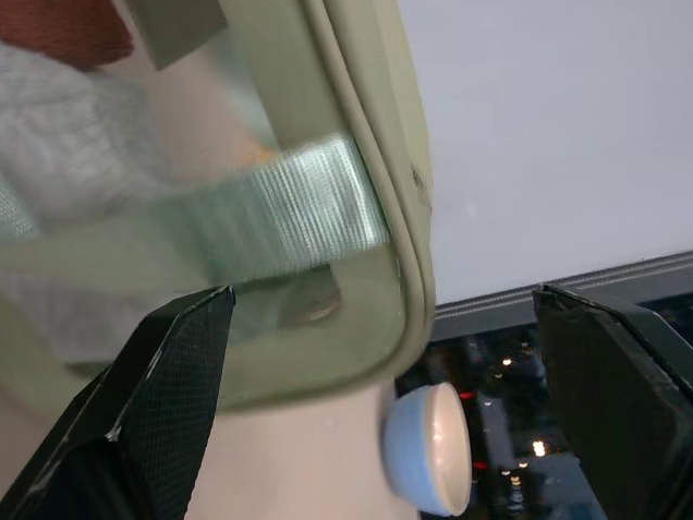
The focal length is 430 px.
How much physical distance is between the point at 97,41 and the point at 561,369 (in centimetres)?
16.6

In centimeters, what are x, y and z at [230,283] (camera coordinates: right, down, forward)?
(-2.9, 0.6, 10.5)

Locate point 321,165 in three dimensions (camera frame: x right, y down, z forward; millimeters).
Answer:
(-5, -20, 89)

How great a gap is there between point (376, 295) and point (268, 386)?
4.4 cm

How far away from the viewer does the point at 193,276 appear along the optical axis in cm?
10.4

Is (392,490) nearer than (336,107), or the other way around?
(336,107)

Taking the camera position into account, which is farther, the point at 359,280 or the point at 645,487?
the point at 359,280

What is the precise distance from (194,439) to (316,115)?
66 mm

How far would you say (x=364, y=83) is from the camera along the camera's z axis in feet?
0.279

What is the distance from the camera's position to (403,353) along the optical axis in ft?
0.373

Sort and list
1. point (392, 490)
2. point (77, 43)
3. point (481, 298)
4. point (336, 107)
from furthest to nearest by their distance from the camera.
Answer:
point (481, 298), point (392, 490), point (77, 43), point (336, 107)

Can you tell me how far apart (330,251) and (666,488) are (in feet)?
0.232

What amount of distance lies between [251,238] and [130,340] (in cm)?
3.5

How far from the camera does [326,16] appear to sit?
0.267 ft

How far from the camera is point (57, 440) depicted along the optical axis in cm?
5.7

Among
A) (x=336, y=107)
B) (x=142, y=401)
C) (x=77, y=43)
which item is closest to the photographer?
(x=142, y=401)

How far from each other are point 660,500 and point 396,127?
0.259 feet

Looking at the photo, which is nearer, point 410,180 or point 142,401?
point 142,401

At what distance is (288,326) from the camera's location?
4.41 inches

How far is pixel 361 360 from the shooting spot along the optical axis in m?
0.117

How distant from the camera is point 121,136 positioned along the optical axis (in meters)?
0.117

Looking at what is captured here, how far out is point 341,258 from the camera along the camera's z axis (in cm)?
10.0

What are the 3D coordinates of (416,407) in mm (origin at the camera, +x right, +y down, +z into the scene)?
(77, 162, 472)
